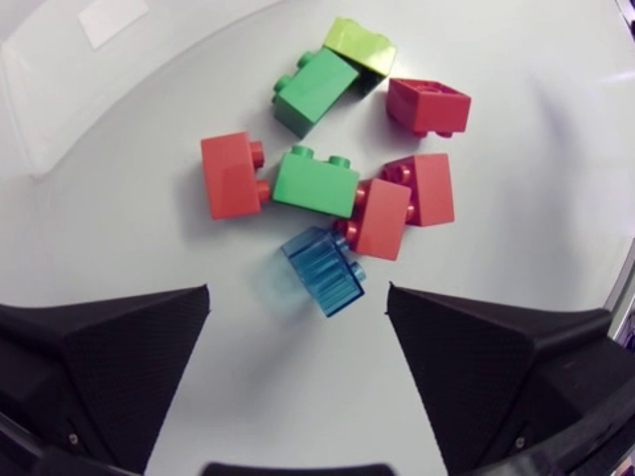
Given a 2 inches finger opening, is the green brick located at (314, 184) narrow enough? Reply YES or NO. YES.
For moving the green brick located at (314, 184) to the translucent blue brick located at (331, 277), state the direction in the image: up or down. down
